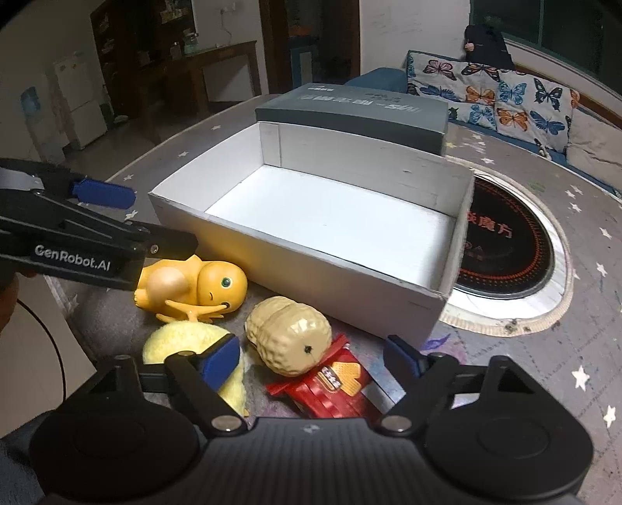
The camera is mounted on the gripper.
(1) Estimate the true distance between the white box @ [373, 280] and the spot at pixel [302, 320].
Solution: about 4.5 cm
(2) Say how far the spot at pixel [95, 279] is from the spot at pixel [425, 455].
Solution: about 11.8 cm
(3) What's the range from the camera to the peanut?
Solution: about 15.2 cm
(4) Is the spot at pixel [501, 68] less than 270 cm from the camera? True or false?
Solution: true
